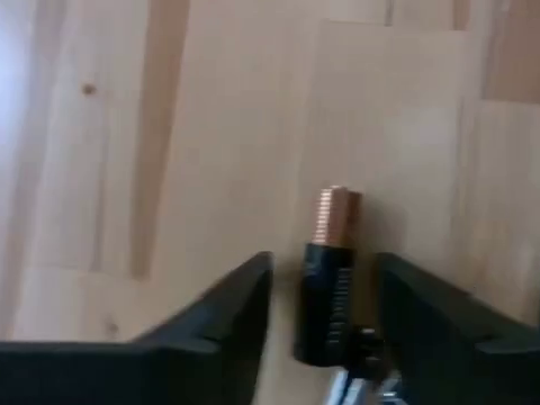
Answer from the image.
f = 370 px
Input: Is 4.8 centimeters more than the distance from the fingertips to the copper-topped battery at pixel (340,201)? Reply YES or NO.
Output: YES
